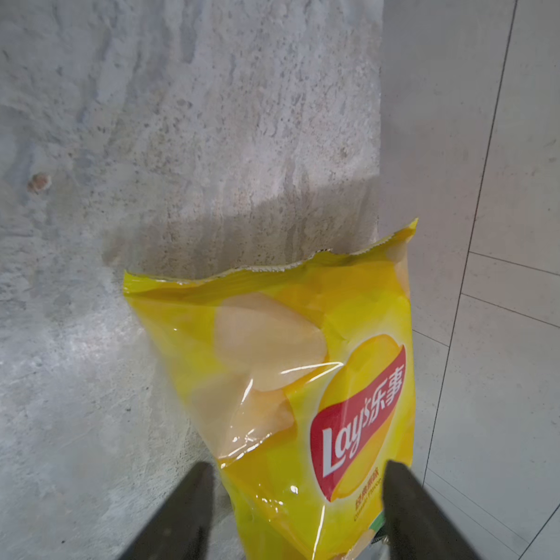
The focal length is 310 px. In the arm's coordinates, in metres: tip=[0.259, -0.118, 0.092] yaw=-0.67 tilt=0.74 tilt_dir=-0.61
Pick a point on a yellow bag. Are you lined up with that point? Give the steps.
Yellow bag: at (284, 346)
Going straight down, the gripper lands at: (241, 409)
Gap right in the picture ≈ 0.020 m
Gap up in the picture ≈ 0.017 m
Picture right, in the arm's axes = (cos(yaw), sin(yaw)) = (cos(-0.67), sin(-0.67)) = (0.784, -0.621)
Picture up, in the arm's axes = (-sin(yaw), cos(yaw)) = (0.621, 0.784)
Move = gap right × picture right + gap up × picture up = 0.020 × (0.784, -0.621) + 0.017 × (0.621, 0.784) = (0.026, 0.001) m
New position = tip + move = (0.259, -0.118) + (0.026, 0.001) = (0.285, -0.117) m
Length of the move = √(0.026² + 0.001²) = 0.026 m
Lined up (within 0.02 m)? 0.026 ≥ 0.02, so no
